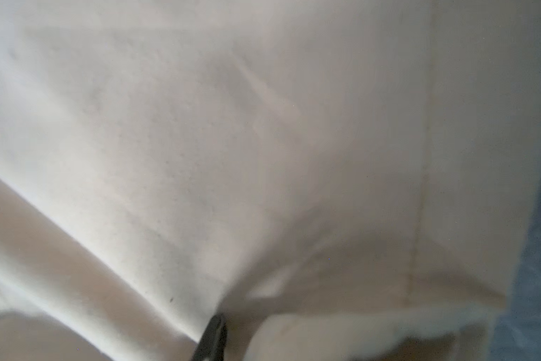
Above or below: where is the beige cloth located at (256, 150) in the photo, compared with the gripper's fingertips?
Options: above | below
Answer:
above
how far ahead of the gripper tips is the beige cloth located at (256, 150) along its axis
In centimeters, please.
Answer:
0.7 cm
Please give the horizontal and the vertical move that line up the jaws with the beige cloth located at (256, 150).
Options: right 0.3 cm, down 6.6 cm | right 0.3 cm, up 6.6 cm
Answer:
right 0.3 cm, up 6.6 cm
